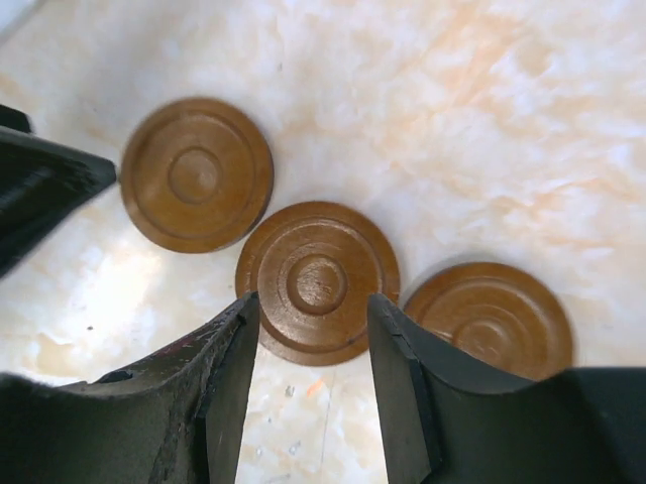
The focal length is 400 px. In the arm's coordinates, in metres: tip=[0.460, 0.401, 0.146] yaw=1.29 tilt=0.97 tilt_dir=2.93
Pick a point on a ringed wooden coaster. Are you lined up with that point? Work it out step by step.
Ringed wooden coaster: at (488, 308)
Going straight down, the gripper lands at: (331, 292)
Gap right in the picture ≈ 0.100 m
Gap up in the picture ≈ -0.010 m
Picture right, in the arm's axes = (cos(yaw), sin(yaw)) = (cos(1.29), sin(1.29)) = (0.277, 0.961)
Picture up, in the arm's axes = (-sin(yaw), cos(yaw)) = (-0.961, 0.277)
Move = gap right · picture right + gap up · picture up = 0.100 · (0.277, 0.961) + (-0.010) · (-0.961, 0.277) = (0.037, 0.093) m
Goal = tip + move = (0.460, 0.401) + (0.037, 0.093) = (0.497, 0.494) m
Length of the move = √(0.037² + 0.093²) = 0.100 m
Lined up (within 0.02 m)? 0.100 ≥ 0.02, so no
